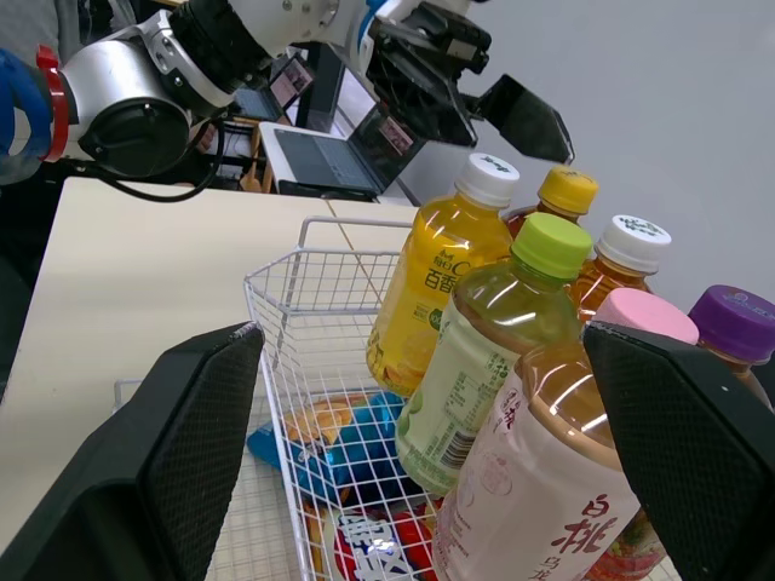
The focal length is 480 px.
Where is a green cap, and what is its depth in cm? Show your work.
Position in the image: (550, 245)
Edges: (521, 230), (583, 261)
Size in the image = √((583 - 521)² + (261 - 230)²) = 69 px
Actual size ≈ 2.8 cm
Depth = focal length × actual size / size in the image = 480 × 2.8 / 69 = 19.5 cm
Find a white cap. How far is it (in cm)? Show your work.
Position in the image: (633, 242)
Edges: (606, 230), (660, 256)
Size in the image = √((660 - 606)² + (256 - 230)²) = 60 px
Actual size ≈ 2.7 cm
Depth = focal length × actual size / size in the image = 480 × 2.7 / 60 = 21.6 cm
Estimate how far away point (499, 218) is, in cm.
26.5
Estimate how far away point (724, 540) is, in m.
0.063
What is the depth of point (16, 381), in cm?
38.3
